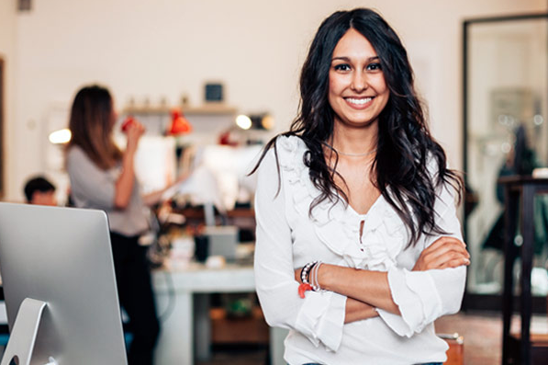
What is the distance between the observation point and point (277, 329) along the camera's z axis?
327cm

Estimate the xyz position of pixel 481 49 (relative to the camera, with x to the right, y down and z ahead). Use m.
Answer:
(1.92, -1.23, 6.14)

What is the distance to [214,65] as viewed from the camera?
23.1 ft

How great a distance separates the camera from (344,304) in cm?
137

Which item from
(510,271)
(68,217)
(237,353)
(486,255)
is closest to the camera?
(68,217)

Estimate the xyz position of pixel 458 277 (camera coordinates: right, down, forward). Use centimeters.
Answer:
(39, 20, 141)

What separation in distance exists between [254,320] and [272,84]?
9.91 feet

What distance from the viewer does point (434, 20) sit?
6753 millimetres

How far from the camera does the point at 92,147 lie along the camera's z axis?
3.03 metres

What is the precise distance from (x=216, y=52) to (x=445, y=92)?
240cm

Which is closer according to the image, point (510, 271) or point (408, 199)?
point (408, 199)

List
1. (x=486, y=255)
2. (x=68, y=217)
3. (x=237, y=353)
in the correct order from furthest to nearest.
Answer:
(x=486, y=255) > (x=237, y=353) > (x=68, y=217)

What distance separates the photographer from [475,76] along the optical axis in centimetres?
616

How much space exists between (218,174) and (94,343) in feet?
15.0

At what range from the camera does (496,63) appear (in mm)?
6083

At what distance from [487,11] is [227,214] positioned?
10.8 ft

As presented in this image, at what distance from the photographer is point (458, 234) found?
151 centimetres

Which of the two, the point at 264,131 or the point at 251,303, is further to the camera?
the point at 264,131

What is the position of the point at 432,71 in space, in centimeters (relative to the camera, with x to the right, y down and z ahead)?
(160, -112, 669)

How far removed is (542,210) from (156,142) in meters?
3.45

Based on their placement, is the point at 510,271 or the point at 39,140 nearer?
the point at 510,271

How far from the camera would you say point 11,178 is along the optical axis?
22.8 ft

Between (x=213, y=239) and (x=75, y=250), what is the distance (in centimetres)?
255
